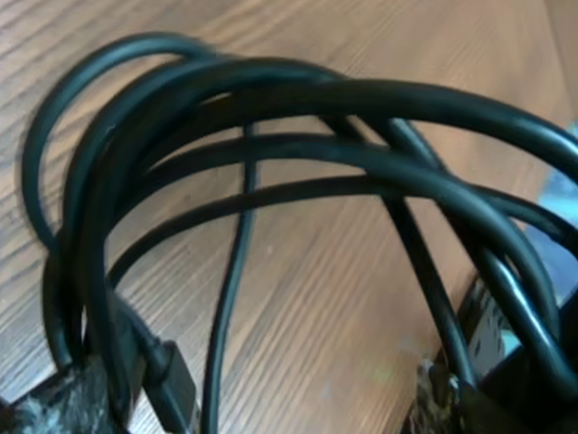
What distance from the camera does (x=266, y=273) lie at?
1.119 ft

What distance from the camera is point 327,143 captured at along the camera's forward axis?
0.087 m

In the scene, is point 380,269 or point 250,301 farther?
point 380,269

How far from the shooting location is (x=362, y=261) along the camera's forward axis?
16.46 inches

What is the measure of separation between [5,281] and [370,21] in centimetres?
33.5

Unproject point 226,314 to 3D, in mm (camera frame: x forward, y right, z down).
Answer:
(308, -37, 57)

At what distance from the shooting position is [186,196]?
295mm

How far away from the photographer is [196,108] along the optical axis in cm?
9.4

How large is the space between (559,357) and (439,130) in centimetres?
44.1

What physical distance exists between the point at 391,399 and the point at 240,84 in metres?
0.409

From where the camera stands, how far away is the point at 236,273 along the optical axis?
31.5cm

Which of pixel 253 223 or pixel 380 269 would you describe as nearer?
pixel 253 223

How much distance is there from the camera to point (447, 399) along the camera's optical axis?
0.083 meters

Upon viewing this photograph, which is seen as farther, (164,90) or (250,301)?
(250,301)

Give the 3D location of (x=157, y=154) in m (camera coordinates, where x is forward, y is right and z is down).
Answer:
(0.096, -0.025, -0.012)

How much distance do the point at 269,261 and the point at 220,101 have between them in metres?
0.256

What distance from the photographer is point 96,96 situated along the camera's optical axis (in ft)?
0.837

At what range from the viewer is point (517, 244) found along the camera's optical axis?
0.089m

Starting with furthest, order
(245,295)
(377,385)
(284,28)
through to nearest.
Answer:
(377,385), (284,28), (245,295)

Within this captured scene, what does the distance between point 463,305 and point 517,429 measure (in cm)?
49.3

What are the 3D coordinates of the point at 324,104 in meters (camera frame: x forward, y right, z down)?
(0.086, 0.006, -0.019)

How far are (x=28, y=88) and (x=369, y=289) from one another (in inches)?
11.42

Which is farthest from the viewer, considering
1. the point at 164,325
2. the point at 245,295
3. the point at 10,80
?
the point at 245,295
